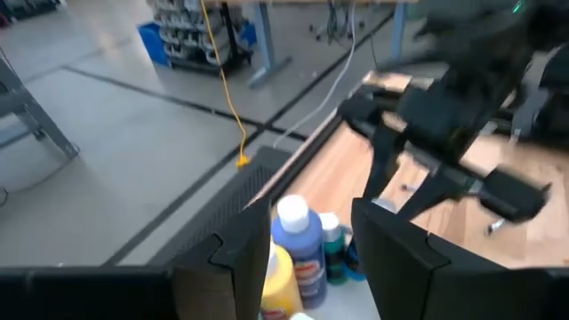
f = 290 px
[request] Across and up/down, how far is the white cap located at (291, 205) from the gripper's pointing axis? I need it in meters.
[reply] Left by 0.007 m, down by 0.070 m.
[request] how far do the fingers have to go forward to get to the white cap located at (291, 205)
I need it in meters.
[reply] Roughly 0.135 m.
